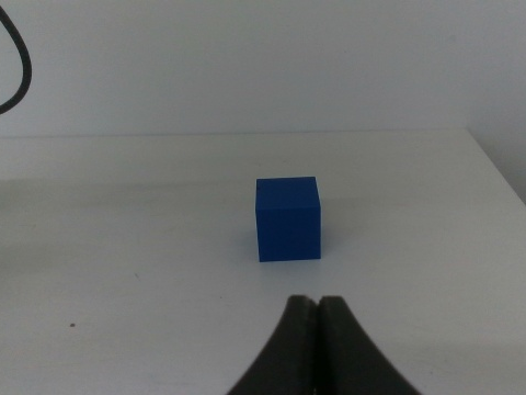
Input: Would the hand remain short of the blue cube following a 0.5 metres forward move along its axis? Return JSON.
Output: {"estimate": false}
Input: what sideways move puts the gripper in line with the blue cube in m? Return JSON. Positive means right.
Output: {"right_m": -0.007}
